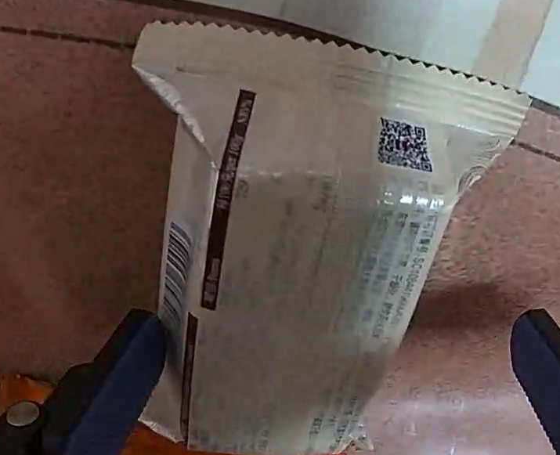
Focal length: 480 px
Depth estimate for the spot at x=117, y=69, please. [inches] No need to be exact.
~4 inches
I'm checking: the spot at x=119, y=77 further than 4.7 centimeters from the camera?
yes
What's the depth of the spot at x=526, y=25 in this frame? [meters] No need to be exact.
~0.08 meters
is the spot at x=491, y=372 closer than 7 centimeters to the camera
no
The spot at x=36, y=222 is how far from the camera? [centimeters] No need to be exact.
~11 centimeters
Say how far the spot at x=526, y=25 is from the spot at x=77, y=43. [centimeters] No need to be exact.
~9 centimeters
